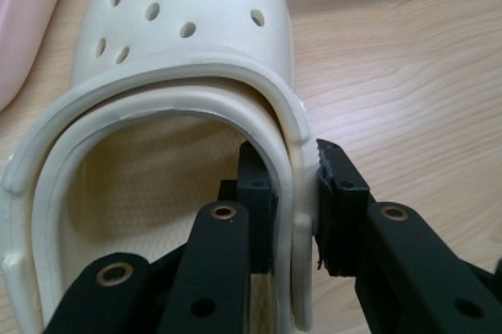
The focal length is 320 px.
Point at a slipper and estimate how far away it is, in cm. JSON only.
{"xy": [125, 156], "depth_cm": 16.8}
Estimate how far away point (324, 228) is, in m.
0.087
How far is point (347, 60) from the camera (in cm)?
21.9
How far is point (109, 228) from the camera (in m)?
0.161
